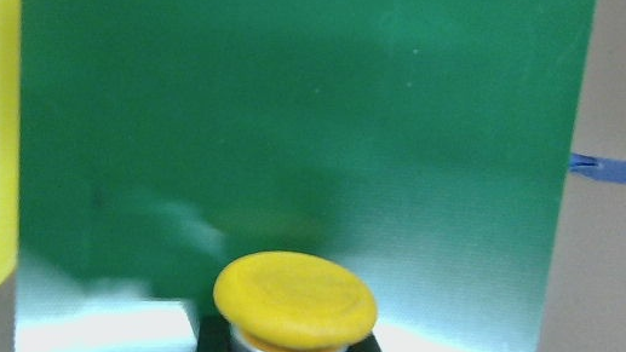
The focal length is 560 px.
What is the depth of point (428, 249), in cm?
15.9
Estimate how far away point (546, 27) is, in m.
0.151
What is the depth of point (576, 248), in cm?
24.0
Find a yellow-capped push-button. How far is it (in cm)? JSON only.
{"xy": [291, 300], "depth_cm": 13.4}
